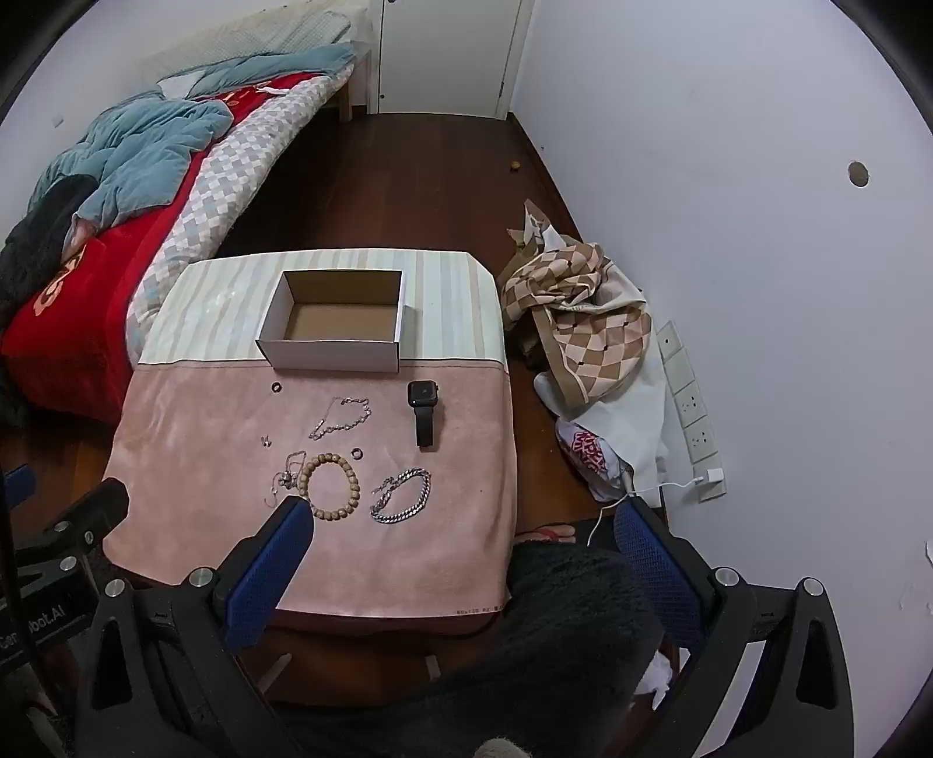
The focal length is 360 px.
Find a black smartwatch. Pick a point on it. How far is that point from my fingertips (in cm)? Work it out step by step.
Where the fingertips would meet: at (466, 495), depth ≈ 12.9 cm
Black smartwatch: at (423, 393), depth ≈ 40.3 cm
Ahead = object depth - fingertip depth = 40.3 - 12.9 = 27.4 cm
Right of the fingertips ≈ -4.7 cm
Down from the fingertips ≈ -4.0 cm
Straight-line distance = √(ahead² + right² + down²) = √(27.4² + (-4.7)² + (-4.0)²) = 28.1 cm
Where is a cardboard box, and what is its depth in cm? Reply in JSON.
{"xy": [328, 319], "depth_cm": 48.0}
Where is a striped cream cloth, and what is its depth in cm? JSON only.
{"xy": [211, 314], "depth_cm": 45.9}
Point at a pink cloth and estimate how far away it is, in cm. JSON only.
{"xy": [196, 469], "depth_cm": 36.0}
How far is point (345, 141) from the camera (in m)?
1.529
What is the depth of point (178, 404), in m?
0.391
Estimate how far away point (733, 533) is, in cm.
54.9
